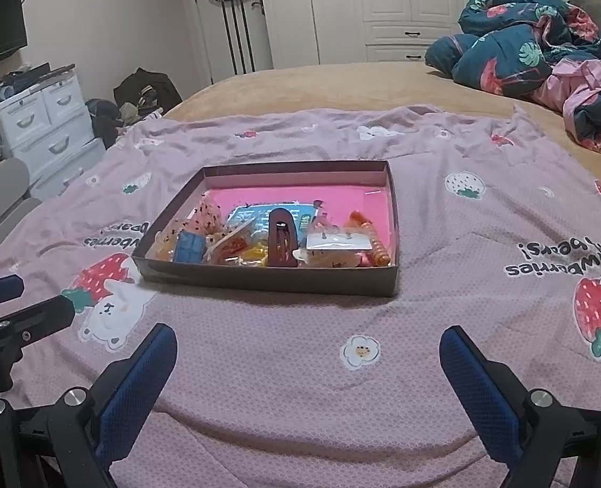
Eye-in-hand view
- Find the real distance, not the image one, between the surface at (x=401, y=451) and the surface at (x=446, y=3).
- A straight line from the surface at (x=401, y=451) to the surface at (x=446, y=3) would be 290.8 cm long.
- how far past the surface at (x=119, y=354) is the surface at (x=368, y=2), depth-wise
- From the camera, the surface at (x=368, y=2) is more distant than the surface at (x=119, y=354) by 174.8 cm.
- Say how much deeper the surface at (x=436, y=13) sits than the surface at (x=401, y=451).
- The depth of the surface at (x=436, y=13) exceeds that of the surface at (x=401, y=451) by 179.1 cm.
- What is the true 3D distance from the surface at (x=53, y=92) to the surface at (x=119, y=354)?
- The segment joining the surface at (x=53, y=92) and the surface at (x=119, y=354) has a length of 156.9 cm.
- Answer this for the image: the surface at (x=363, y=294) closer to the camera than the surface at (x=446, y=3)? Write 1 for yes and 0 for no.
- 1
